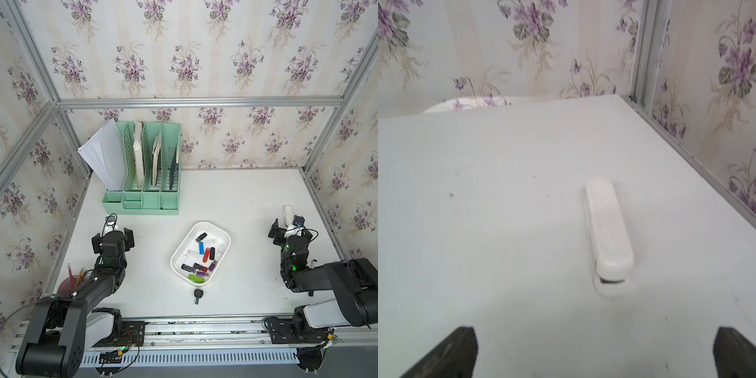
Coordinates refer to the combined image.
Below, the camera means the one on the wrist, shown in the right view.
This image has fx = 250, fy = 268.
Query: What is the lateral distance, with direction, from the gripper tips to the white stapler at (607, 227)?
Result: Right 1.5 cm
Query: find the forward offset of the white stapler at (607, 227) from the fingertips along the gripper's pointing direction
A) 4.9 cm
B) 10.6 cm
C) 22.5 cm
Result: B) 10.6 cm
